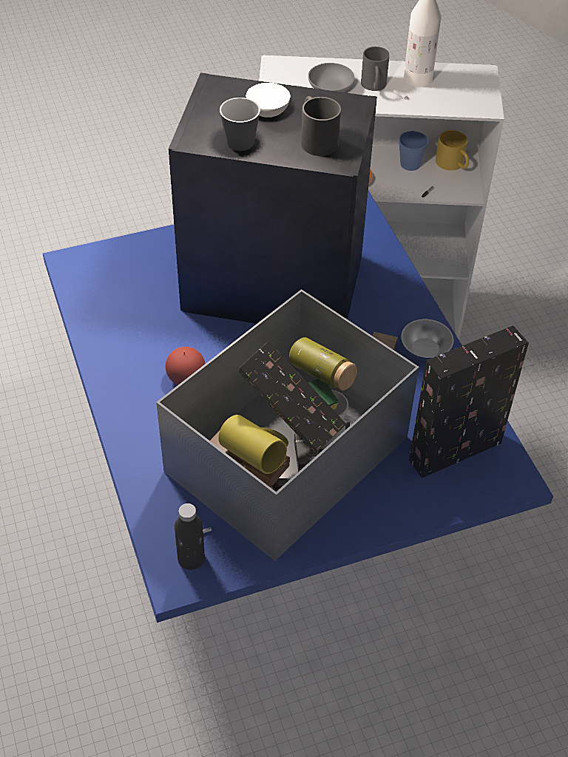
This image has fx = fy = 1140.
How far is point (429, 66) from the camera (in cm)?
291.7
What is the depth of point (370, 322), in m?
2.532
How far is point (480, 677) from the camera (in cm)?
281.9
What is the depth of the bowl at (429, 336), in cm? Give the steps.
True span ≈ 10.4 cm
Edges: (404, 346), (448, 329)
Span in the image = √((448 - 404)² + (346 - 329)²) = 47 px
Depth = focal length · true span / span in the image = 1140 · 10.4 / 47 = 252.3 cm
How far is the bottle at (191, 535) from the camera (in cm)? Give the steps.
True span ≈ 4.9 cm
Edges: (176, 537), (203, 535)
Span in the image = √((203 - 176)² + (537 - 535)²) = 27 px
Depth = focal length · true span / span in the image = 1140 · 4.9 / 27 = 206.9 cm
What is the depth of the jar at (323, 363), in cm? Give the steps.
True span ≈ 13.7 cm
Edges: (292, 347), (354, 380)
Span in the image = √((354 - 292)² + (380 - 347)²) = 70 px
Depth = focal length · true span / span in the image = 1140 · 13.7 / 70 = 223.1 cm
